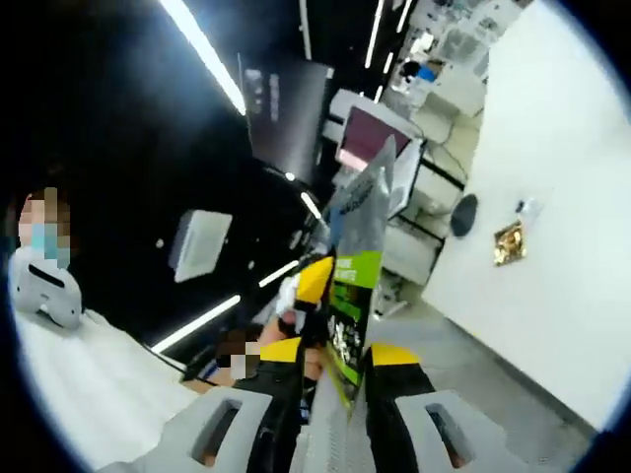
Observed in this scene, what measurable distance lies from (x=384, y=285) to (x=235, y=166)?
2403mm

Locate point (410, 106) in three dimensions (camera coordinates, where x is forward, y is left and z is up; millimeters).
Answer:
(2661, -1329, 2290)

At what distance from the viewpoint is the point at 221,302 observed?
12.364 feet

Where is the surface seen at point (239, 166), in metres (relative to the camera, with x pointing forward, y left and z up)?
(2.518, 1.232, 1.109)

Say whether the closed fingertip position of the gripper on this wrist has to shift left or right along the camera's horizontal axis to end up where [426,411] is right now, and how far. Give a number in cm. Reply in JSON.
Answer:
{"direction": "right", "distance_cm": 2.0}

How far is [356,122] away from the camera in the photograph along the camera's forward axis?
1.952ft

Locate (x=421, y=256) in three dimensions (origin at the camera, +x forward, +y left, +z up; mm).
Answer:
(1715, -812, -86)

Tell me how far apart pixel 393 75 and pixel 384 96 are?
622 millimetres

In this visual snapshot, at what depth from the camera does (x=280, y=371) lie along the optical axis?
2.92 inches

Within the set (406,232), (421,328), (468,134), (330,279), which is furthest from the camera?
(468,134)

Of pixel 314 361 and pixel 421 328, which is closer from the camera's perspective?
pixel 314 361

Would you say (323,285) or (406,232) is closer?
(323,285)

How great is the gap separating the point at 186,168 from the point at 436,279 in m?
2.40

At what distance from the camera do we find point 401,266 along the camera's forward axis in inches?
68.27

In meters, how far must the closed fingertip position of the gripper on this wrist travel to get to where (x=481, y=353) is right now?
0.24

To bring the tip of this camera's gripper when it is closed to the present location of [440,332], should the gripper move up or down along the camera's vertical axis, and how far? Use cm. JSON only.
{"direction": "down", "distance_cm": 8.4}

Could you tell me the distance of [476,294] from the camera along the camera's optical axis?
0.848 ft

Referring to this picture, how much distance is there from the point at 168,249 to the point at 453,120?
4588 millimetres

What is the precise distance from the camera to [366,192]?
0.444 ft

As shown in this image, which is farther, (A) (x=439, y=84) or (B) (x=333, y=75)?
(A) (x=439, y=84)

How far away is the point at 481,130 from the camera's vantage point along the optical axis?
1.339 ft

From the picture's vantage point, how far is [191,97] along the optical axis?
49.64 inches

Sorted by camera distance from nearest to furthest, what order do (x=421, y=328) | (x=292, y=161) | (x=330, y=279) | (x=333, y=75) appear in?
1. (x=330, y=279)
2. (x=421, y=328)
3. (x=333, y=75)
4. (x=292, y=161)

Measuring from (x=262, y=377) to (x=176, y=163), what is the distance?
2.34m

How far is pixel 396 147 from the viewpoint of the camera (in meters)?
0.61

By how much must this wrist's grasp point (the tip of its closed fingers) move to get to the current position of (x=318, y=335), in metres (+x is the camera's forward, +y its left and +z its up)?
(0.087, 0.022, -0.042)

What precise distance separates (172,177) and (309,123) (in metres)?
1.89
